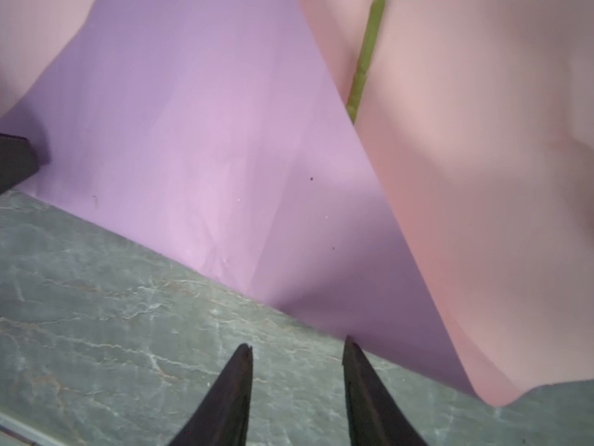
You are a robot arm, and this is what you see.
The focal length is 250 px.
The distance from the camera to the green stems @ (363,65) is 0.094m.
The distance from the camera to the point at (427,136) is 0.095m.
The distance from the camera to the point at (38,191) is 0.140m.
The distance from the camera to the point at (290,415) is 0.135m.
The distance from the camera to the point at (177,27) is 0.105m.
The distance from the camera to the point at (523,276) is 0.099m.
